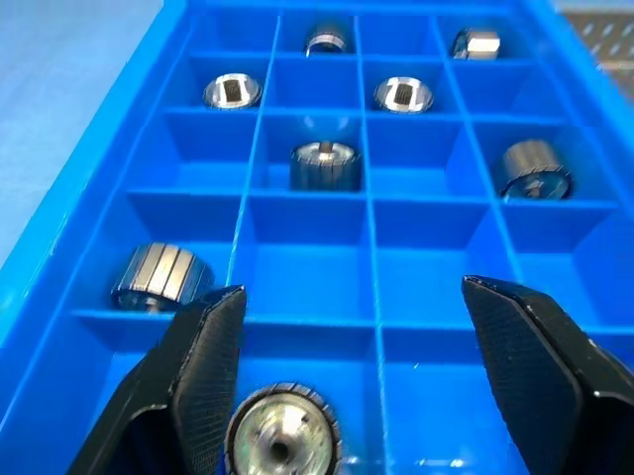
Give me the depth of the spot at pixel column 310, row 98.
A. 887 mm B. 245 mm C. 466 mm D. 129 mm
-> B
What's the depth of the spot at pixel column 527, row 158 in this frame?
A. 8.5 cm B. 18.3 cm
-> B
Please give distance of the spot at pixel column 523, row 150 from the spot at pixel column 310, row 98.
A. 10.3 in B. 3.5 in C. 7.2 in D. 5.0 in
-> D
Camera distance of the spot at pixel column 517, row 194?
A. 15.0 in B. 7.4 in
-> B
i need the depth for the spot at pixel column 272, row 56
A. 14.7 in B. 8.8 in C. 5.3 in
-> B
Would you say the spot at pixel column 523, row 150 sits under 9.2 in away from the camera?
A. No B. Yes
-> B
